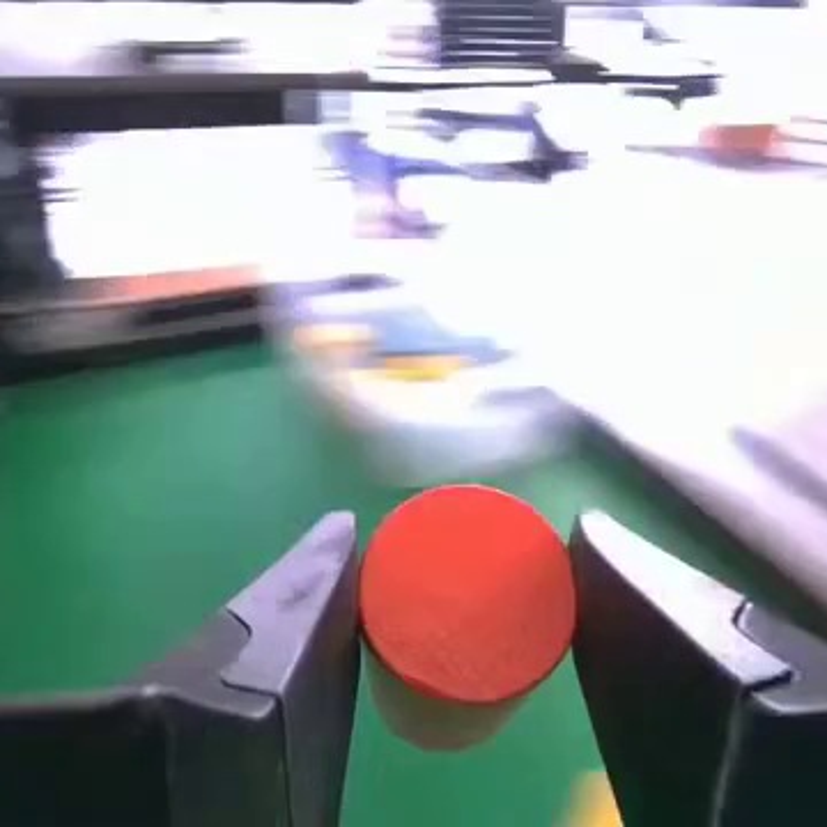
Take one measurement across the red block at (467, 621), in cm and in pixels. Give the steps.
Real size: about 3.9 cm
Edge pixels: (467, 485), (467, 745)
Size in pixels = 745 - 485 = 260 px
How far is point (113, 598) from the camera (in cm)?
38.3
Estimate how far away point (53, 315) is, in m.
0.566
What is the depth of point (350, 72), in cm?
90.7
